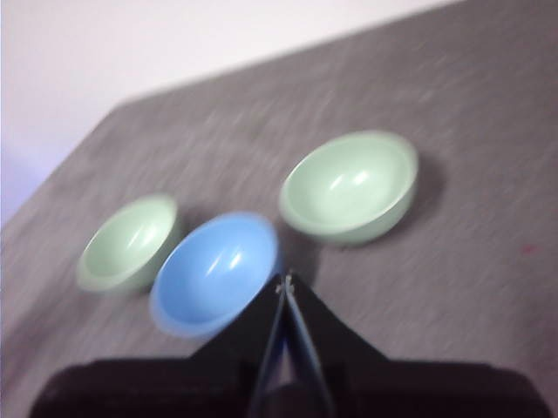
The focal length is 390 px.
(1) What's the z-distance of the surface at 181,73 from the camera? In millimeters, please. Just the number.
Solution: 947
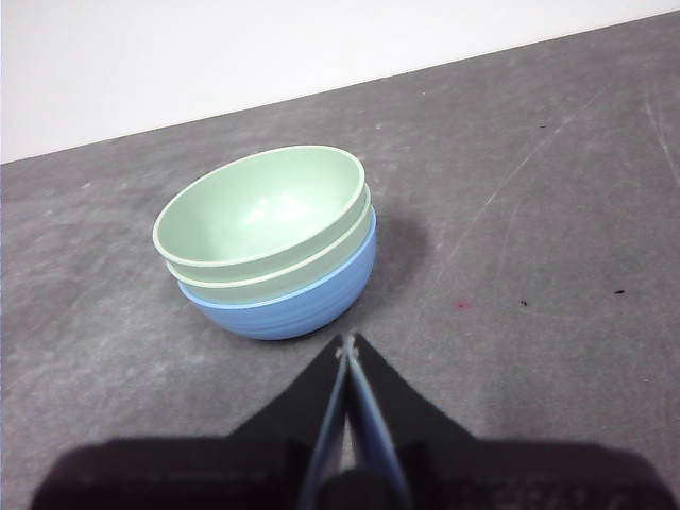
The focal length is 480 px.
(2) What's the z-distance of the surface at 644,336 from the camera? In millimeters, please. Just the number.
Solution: 250
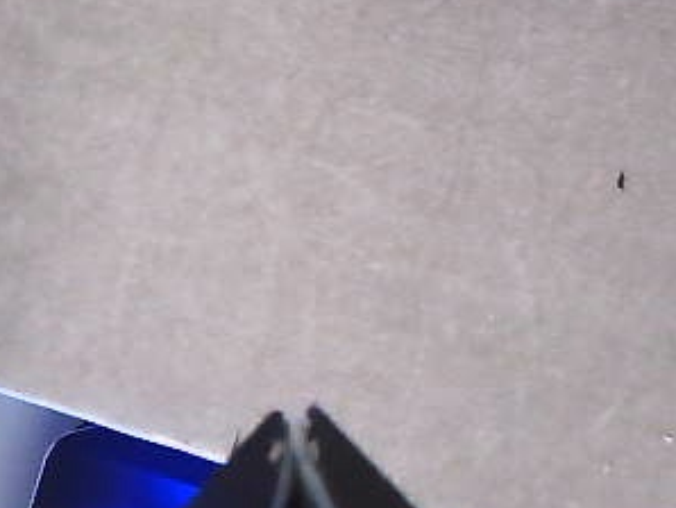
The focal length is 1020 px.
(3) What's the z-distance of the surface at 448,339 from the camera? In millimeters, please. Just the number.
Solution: 359
